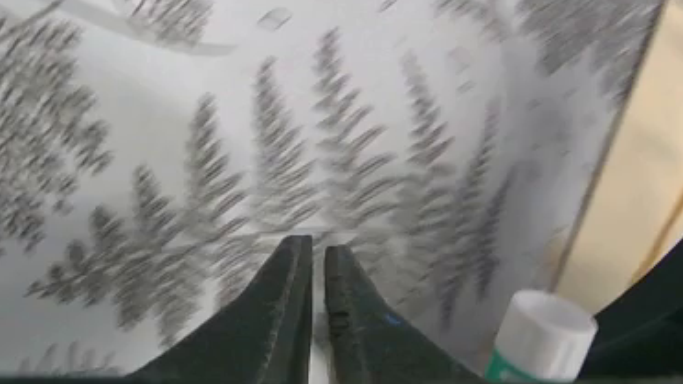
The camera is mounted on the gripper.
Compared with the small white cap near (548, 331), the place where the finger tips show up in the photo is higher.
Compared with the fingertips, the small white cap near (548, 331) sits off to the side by 1.9 in right.
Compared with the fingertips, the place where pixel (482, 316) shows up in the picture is lower.
